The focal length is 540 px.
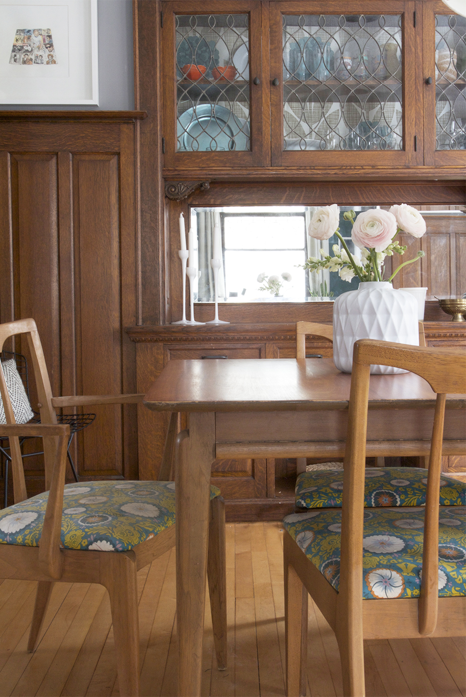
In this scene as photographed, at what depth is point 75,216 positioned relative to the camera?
8.46ft

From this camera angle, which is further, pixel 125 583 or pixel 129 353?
pixel 129 353

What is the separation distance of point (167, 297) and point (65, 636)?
1.70 meters

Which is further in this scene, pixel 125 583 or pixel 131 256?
pixel 131 256

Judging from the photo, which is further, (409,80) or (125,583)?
(409,80)

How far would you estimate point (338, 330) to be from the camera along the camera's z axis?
1389 mm

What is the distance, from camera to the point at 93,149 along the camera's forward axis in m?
2.56

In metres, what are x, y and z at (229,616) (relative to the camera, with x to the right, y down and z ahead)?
(-0.01, 0.82, 1.65)

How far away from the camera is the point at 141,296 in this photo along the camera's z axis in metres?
2.61

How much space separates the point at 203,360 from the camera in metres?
1.75

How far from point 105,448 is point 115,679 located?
1.32 metres

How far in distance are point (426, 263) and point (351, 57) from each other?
1.13 m

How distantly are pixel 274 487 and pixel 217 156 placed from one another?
1600 mm

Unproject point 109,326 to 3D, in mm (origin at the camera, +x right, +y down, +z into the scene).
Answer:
(-593, -104, 2586)

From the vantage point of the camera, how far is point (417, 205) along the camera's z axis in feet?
9.61

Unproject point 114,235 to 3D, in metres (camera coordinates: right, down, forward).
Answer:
(-0.57, -0.54, 2.59)

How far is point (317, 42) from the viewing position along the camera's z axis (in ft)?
8.65

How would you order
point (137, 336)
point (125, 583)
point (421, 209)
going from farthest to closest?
point (421, 209) > point (137, 336) > point (125, 583)

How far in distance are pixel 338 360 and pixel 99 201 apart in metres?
1.66

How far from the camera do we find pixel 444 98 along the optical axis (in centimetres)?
268

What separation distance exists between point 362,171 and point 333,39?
0.66 metres

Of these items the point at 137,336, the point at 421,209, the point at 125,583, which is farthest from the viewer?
the point at 421,209

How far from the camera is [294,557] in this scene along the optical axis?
1113 mm
